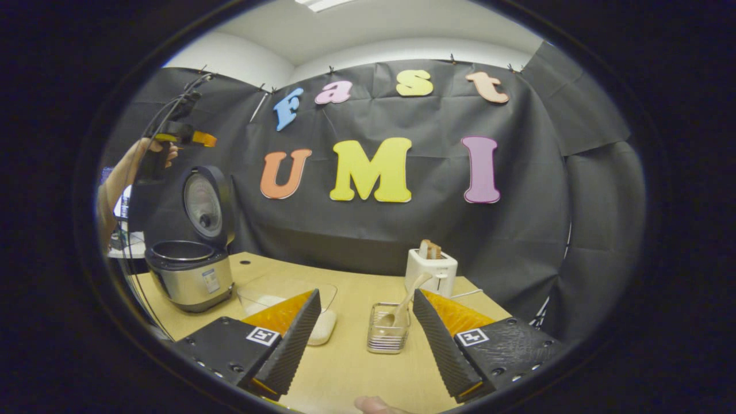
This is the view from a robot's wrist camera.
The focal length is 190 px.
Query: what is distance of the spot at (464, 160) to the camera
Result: I'd estimate 63.8 cm.
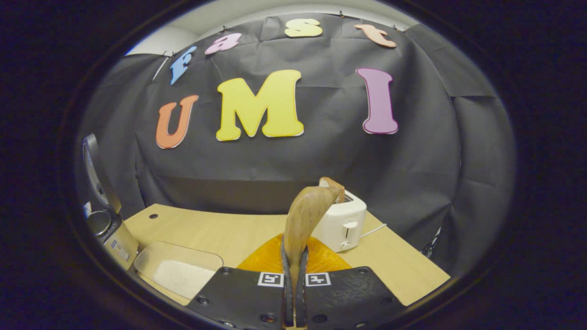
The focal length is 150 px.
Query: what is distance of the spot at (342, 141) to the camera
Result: I'd estimate 51.2 cm.
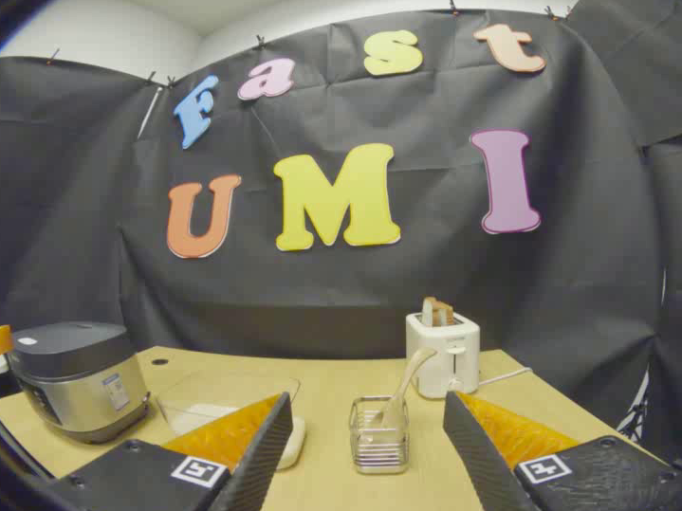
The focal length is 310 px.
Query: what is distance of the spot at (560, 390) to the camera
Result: I'd estimate 61.9 cm.
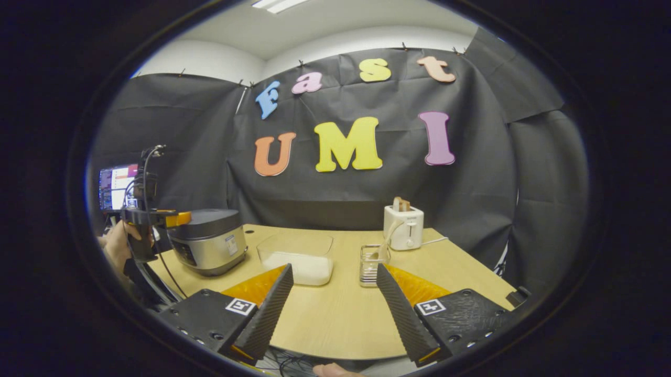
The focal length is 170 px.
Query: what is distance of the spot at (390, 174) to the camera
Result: I'd estimate 78.7 cm.
